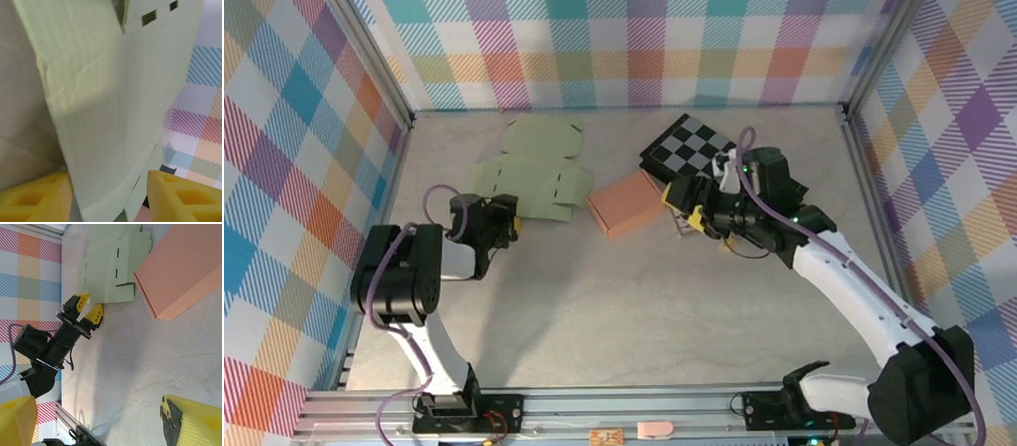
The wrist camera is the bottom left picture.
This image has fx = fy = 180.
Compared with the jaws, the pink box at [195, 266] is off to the right.
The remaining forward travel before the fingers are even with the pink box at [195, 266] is 19.0 centimetres.
